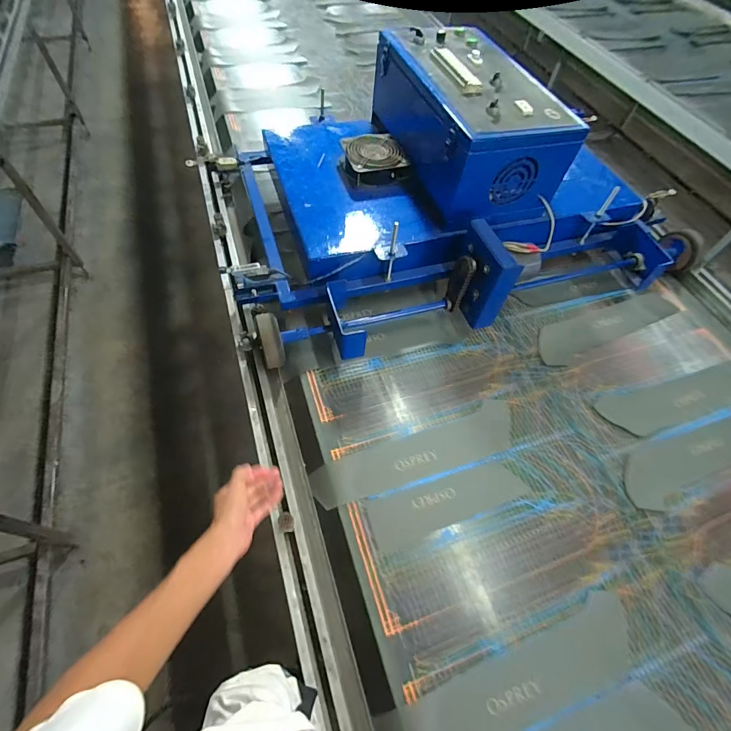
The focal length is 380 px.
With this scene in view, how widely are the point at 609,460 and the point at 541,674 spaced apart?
0.421 m

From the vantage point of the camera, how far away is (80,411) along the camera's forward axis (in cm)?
147.8

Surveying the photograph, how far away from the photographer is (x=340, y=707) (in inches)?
21.68

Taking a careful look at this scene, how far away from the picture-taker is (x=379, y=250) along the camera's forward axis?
2.787 ft

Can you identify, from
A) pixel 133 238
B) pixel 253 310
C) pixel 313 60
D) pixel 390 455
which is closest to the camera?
pixel 390 455

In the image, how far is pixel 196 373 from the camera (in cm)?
179.2

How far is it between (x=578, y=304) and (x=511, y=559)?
2.356 feet

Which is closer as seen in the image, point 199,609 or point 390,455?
point 199,609

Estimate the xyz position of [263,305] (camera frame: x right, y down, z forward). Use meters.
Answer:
(-0.249, -0.146, 0.918)

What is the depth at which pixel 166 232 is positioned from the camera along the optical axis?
7.019 feet

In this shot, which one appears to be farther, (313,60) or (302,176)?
(313,60)

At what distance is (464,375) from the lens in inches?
34.28

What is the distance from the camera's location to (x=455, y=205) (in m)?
0.820

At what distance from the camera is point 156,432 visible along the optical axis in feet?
5.212

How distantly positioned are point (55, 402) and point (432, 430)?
1470 mm

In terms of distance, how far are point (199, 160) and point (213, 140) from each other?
20.1 cm

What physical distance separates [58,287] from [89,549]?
1234 mm

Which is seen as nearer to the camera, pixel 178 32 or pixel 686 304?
pixel 686 304

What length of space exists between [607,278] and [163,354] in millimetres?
1802

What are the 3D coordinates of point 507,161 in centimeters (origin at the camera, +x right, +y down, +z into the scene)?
(29.7, -42.8, 79.1)

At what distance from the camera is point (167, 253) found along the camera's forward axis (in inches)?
81.43

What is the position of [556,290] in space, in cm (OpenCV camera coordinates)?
(55.1, -21.7, 108.7)

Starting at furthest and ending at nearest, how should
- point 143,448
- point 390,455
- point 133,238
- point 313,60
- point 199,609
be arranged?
point 133,238, point 313,60, point 143,448, point 390,455, point 199,609
